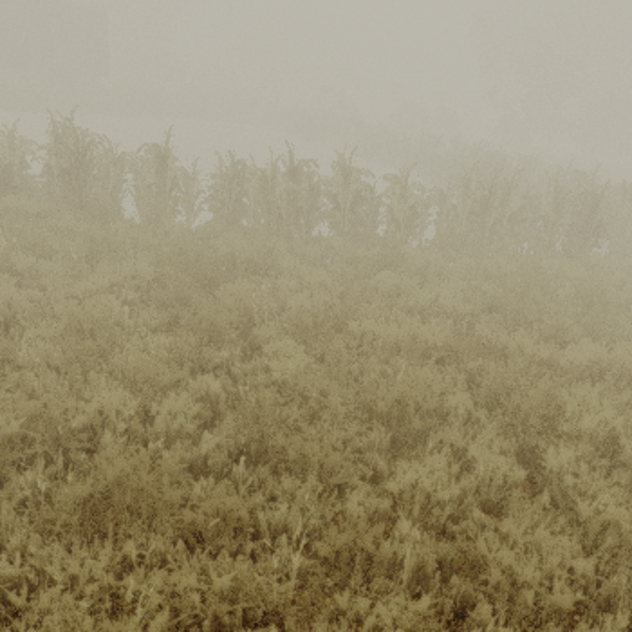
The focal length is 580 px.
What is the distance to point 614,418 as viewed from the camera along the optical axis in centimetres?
494

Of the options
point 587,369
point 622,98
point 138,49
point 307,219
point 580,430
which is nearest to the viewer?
point 580,430

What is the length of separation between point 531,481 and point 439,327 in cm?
248

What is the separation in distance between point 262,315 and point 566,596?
17.3ft

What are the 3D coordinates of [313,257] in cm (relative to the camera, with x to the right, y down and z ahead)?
(2, -103, 1047)

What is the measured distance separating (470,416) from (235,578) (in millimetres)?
3095

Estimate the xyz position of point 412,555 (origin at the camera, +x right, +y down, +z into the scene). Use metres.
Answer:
(0.64, 1.55, 3.65)

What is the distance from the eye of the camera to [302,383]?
5.36 metres

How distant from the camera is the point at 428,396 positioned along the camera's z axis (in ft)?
17.1

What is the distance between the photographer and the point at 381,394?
17.1 feet

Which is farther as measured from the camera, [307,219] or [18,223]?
[307,219]

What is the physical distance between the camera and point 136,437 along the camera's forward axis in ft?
16.1

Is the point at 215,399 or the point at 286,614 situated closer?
the point at 286,614

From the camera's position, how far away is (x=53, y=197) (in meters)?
11.5

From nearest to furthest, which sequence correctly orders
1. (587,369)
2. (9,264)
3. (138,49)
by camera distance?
(587,369)
(9,264)
(138,49)

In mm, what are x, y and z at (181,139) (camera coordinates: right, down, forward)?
(-6536, -8872, 30890)

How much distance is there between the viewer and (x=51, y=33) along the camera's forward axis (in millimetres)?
34236

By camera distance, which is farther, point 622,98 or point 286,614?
point 622,98

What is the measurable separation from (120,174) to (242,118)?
104ft

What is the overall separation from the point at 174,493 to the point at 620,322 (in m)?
7.04

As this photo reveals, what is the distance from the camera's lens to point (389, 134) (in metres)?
28.5
